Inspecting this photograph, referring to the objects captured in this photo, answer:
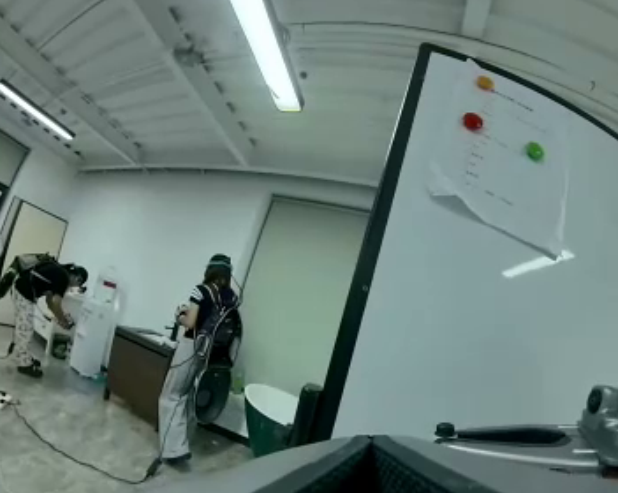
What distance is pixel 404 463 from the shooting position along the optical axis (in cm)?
6.3

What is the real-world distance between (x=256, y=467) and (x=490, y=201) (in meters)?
0.356

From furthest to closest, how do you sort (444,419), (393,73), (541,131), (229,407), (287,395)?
(229,407) → (287,395) → (393,73) → (541,131) → (444,419)

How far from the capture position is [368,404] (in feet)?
0.760

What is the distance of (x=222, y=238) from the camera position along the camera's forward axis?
305.2cm

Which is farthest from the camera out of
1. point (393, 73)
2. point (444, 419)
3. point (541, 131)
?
point (393, 73)

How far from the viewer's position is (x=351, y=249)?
269.6 centimetres

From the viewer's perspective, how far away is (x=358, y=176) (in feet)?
9.062

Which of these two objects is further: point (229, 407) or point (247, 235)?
point (247, 235)

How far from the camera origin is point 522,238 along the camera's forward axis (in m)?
0.268

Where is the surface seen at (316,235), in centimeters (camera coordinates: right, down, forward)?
(7.1, -12.2, 285.0)

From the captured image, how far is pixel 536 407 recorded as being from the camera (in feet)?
0.637

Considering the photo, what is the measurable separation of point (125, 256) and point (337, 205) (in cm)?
275.4

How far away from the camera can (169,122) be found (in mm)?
2925

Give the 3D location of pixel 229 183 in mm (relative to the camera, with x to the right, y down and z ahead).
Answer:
(-951, -759, 3302)

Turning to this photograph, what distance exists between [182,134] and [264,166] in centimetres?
108.8

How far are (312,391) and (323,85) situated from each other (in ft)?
7.231

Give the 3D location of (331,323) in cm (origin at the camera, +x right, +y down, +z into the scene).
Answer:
(20.5, 72.6, 246.1)

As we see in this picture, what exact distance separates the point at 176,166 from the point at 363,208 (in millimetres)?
2431

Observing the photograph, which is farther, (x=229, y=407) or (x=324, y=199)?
(x=324, y=199)

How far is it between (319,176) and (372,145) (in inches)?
26.54

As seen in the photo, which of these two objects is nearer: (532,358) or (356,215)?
(532,358)

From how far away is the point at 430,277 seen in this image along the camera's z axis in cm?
26.8
